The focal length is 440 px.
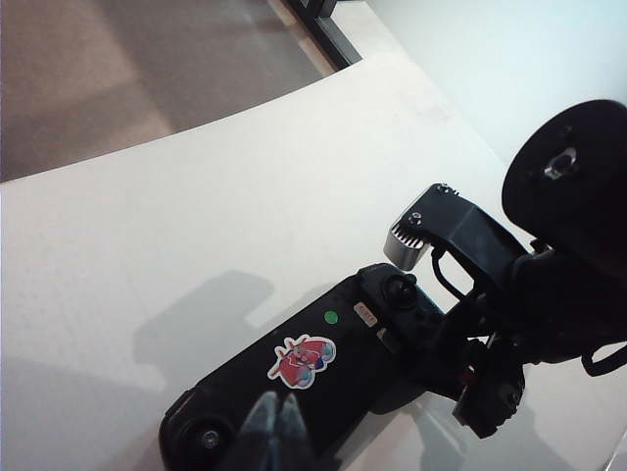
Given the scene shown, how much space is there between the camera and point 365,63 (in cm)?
53.0

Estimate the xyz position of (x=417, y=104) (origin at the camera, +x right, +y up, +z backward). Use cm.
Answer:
(11.4, 15.7, -52.9)

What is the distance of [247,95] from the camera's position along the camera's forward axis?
1.599m

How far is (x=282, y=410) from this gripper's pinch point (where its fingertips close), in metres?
0.184

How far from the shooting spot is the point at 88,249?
1.015 feet

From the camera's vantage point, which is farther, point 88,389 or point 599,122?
point 88,389

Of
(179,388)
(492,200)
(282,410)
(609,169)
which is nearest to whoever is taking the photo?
(609,169)

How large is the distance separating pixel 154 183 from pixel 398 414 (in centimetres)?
25.8

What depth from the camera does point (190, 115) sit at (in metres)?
1.465

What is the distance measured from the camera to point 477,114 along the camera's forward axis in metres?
1.339

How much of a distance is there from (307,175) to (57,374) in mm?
250

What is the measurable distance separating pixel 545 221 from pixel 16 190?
1.088 ft

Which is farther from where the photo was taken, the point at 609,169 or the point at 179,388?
the point at 179,388

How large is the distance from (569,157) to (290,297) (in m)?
0.217

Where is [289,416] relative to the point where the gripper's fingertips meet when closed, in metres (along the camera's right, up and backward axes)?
(-0.009, -0.066, -0.163)

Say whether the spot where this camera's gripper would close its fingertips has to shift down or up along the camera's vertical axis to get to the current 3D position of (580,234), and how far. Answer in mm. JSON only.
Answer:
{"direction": "up", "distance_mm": 39}

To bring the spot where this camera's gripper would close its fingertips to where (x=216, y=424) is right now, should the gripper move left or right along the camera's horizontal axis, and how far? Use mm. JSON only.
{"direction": "left", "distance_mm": 50}

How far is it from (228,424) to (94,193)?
0.639ft

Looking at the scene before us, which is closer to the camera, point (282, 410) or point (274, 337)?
point (282, 410)

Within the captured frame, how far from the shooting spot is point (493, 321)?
0.891ft

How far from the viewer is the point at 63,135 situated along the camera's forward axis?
1.272 m

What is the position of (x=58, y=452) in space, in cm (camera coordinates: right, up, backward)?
(-14.8, -12.1, -25.0)

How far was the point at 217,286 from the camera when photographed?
0.331 meters

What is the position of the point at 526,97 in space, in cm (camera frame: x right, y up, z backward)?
(55.4, 37.7, -121.1)

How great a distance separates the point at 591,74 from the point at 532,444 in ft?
3.381

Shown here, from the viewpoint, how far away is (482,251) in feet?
0.890

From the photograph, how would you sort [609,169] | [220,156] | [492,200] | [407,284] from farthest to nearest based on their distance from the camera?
[492,200]
[220,156]
[407,284]
[609,169]
